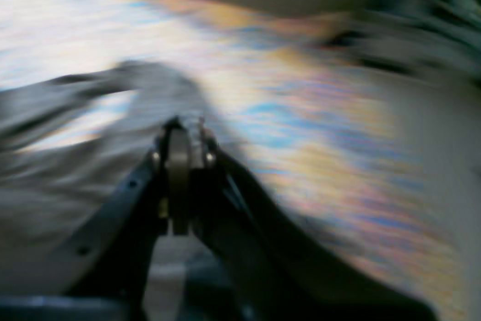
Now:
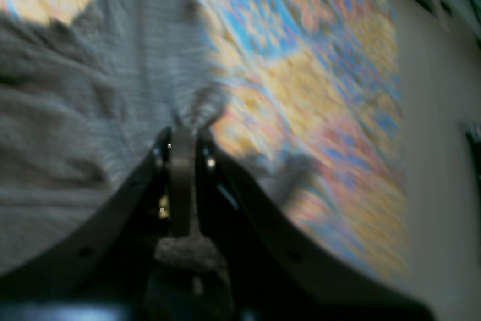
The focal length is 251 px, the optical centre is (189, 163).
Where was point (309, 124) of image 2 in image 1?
[322, 189]
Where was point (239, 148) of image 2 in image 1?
hidden
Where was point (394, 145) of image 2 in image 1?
[406, 193]
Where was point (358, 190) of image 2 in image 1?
[383, 238]
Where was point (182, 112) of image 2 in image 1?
hidden
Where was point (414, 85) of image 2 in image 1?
[410, 140]
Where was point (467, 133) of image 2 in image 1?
[479, 170]
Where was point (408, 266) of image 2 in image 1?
[460, 306]
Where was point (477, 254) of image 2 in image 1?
out of view
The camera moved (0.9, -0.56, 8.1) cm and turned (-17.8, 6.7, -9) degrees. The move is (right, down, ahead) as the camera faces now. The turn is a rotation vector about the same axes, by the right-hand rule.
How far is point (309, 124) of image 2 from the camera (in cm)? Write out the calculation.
In image 1: (322, 189)
Lens distortion: small
Corrected for the turn = (322, 189) rotated by (17.8, -6.7, 9) degrees = (288, 129)
Parallax in x = 288 - 309 = -21 px
Pixels from centre = 288 - 189 = 99 px
Depth = (focal length * move right - pixels from centre * move ahead) / parallax = (251 * 0.9 - 99 * 8.1) / (-21) = (225.9 - 801.9) / (-21) = -576 / (-21) = 27.4 cm
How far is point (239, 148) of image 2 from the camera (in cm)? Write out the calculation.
In image 1: hidden, so can't triangulate
Depth ≈ 23.0 cm
